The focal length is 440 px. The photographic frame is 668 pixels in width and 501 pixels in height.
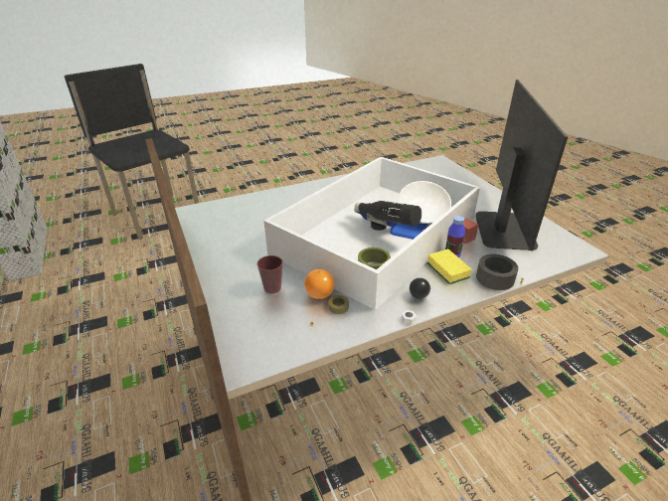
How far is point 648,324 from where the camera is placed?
2013 millimetres

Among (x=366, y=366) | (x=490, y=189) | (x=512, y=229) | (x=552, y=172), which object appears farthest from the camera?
(x=366, y=366)

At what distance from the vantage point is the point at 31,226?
2.399 meters

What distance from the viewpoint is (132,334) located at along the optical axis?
1.991 meters

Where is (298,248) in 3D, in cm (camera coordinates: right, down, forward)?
(-9.8, -0.7, 123.8)

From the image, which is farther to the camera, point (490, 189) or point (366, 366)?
point (366, 366)

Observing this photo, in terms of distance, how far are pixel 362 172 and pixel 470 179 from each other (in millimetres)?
492

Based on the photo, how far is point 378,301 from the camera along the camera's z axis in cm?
114.2

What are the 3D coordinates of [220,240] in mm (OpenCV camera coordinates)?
(-362, -33, 1420)

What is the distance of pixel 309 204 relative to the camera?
4.628 ft

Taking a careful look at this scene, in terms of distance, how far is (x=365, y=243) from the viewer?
54.99 inches

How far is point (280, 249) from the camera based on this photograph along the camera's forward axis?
1.296 m

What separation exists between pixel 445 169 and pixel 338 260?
3.018ft

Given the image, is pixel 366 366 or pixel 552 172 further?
pixel 366 366

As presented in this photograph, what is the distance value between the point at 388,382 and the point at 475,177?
0.903 metres

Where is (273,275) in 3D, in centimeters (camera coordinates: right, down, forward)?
(-15.7, 6.6, 116.1)

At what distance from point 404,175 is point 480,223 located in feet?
1.089

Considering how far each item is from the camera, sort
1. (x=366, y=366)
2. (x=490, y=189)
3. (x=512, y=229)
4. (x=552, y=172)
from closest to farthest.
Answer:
(x=552, y=172) → (x=512, y=229) → (x=490, y=189) → (x=366, y=366)

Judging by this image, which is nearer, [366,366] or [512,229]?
[512,229]

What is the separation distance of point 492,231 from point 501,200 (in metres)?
0.104

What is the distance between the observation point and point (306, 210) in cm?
141.0

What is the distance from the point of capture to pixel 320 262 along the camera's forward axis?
1204 mm

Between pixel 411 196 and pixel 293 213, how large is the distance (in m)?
0.428
